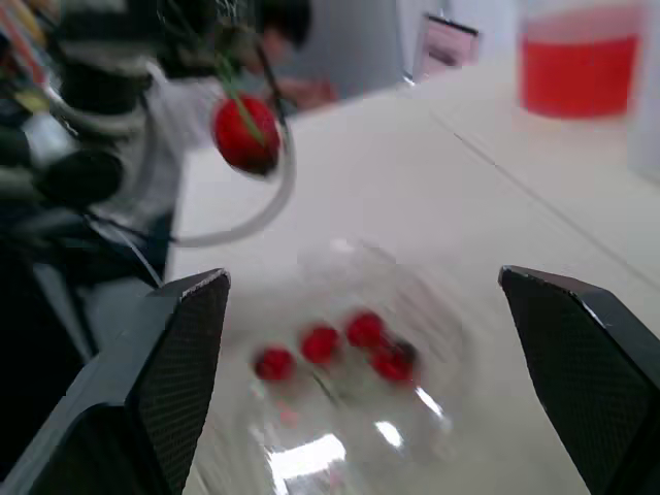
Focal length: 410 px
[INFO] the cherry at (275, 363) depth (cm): 30.3
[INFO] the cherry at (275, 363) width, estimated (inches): 1.2
